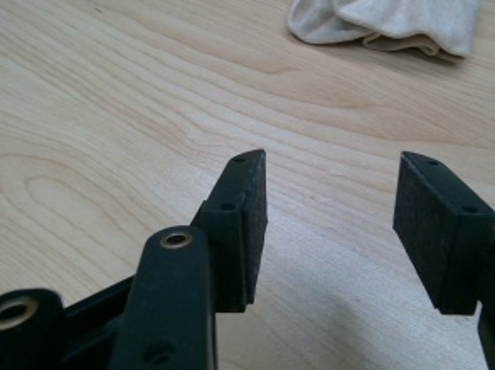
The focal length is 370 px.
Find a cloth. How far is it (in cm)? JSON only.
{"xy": [393, 4], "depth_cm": 21.0}
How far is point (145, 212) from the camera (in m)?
0.147
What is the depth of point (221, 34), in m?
0.226
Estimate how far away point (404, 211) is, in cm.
9.9
